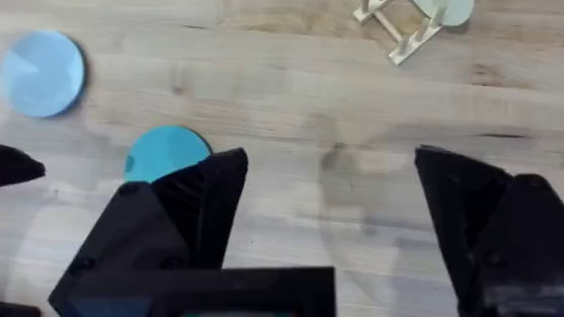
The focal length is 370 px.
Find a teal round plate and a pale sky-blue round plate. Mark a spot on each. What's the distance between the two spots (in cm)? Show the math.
Teal round plate: pixel (169, 148), depth ≈ 46.7 cm
Pale sky-blue round plate: pixel (44, 70), depth ≈ 48.8 cm
Offset in the image plane ≈ 20.2 cm
Depth offset = 48.8 − 46.7 = 2.1 cm
Straight-line distance = √(offset in the image plane² + depth offset²) = √(20.2² + 2.1²) = 20.3 cm
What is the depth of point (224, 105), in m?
0.470
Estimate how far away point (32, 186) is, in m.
0.484
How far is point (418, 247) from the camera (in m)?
0.441
